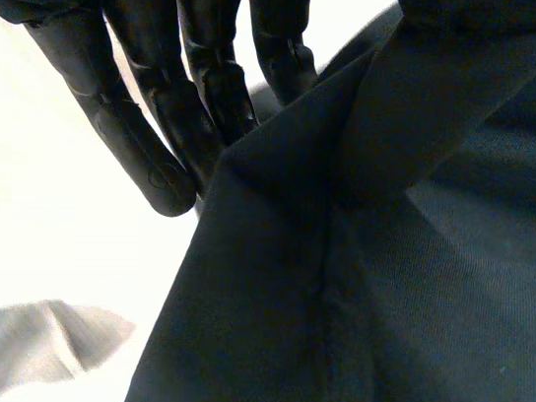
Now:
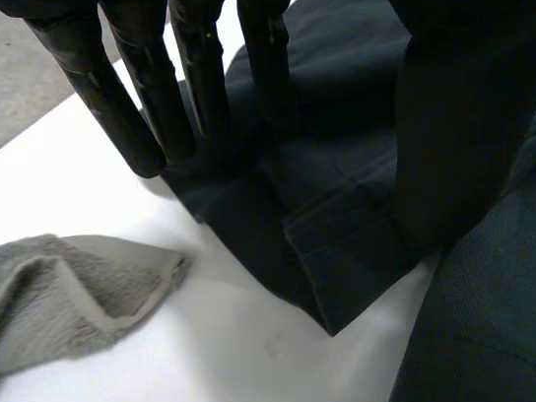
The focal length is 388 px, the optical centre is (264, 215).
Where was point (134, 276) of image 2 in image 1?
[100, 332]
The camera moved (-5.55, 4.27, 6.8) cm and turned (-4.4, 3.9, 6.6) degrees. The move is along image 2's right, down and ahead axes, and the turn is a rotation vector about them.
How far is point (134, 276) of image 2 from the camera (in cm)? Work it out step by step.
Match in image 1: (100, 332)
Lens distortion: small
Without the rotation = (100, 332) rotated by (4.4, -3.9, -6.6) degrees = (85, 323)
Disparity in x = 85 − 134 = -49 px
Pixels from centre = 85 − 264 = -179 px
Depth = (focal length × move right − pixels from centre × move ahead) / disparity = (388 × (-5.55) − (-179) × 6.8) / (-49) = (-2153.4 − (-1217.2)) / (-49) = -936.2 / (-49) = 19.1 cm
